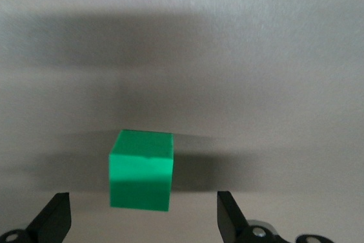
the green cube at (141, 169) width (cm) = 3.6
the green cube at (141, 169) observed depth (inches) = 5.6
